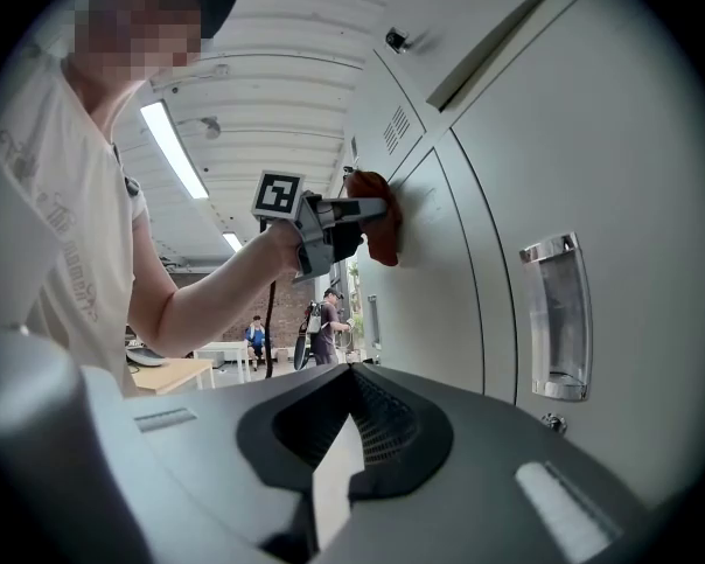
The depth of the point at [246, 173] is 186.9 cm.
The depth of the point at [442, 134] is 14.6 cm.
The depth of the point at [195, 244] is 335.0 cm.
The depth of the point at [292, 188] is 20.1 cm.
